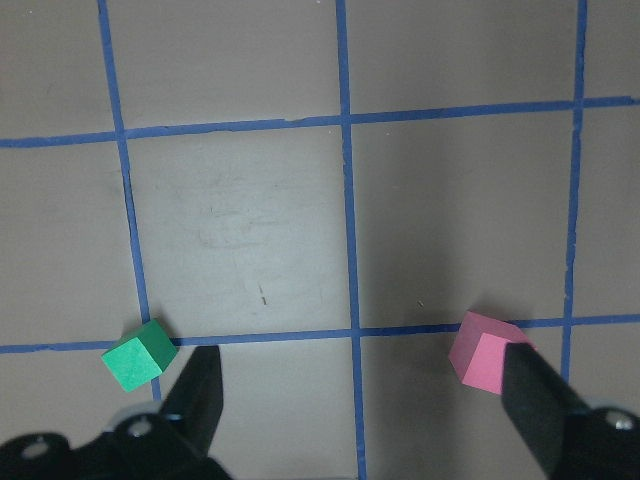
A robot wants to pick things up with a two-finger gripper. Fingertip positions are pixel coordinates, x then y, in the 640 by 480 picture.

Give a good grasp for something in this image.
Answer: [[114, 335], [167, 371]]

